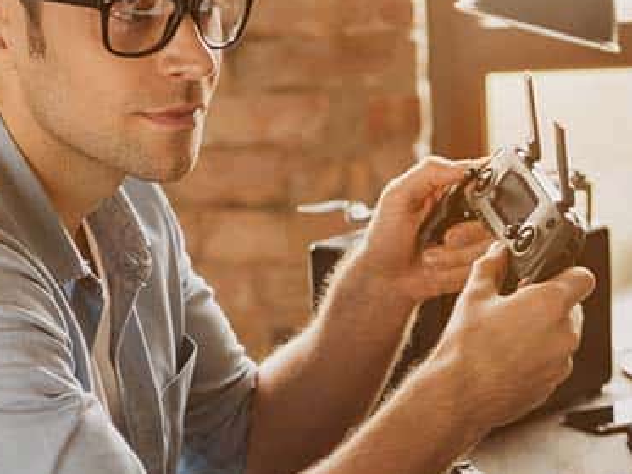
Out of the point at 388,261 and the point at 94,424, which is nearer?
the point at 94,424

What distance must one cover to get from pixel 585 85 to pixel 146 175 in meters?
1.28

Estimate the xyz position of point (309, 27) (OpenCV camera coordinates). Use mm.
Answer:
(-9, -286, 2485)

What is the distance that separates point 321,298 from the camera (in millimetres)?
1949

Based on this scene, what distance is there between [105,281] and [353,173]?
2.96 feet

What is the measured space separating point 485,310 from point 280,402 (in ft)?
1.60

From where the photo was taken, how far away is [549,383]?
137cm

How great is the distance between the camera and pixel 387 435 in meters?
1.31

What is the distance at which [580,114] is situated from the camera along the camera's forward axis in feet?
8.81

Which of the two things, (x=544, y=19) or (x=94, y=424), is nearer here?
(x=94, y=424)

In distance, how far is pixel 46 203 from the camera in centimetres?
152

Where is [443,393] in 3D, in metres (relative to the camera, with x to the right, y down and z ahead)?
(0.09, 0.12, 1.33)

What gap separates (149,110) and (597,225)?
73 centimetres

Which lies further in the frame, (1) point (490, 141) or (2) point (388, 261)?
(1) point (490, 141)

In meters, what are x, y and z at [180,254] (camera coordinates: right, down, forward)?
(-0.13, 0.02, 1.82)

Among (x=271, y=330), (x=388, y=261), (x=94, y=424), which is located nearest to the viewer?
(x=94, y=424)

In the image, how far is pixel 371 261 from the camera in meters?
1.76

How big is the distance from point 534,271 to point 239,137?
1160 millimetres

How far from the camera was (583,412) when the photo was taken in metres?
1.90

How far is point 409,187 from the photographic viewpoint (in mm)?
1720

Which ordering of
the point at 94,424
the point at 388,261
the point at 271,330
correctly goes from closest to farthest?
the point at 94,424 → the point at 388,261 → the point at 271,330

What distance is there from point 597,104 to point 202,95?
126 centimetres

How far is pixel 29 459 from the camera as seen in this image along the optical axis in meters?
1.22
